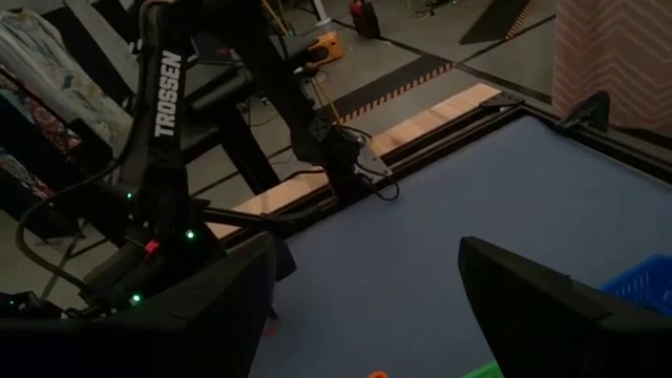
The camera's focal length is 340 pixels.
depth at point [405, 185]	0.63 metres
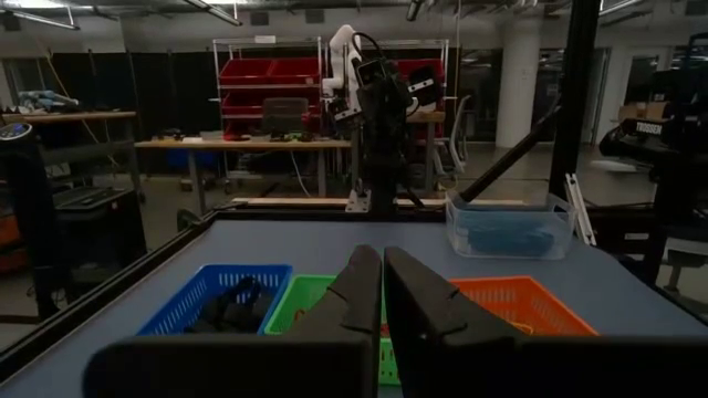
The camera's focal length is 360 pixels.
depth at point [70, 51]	4.25 metres
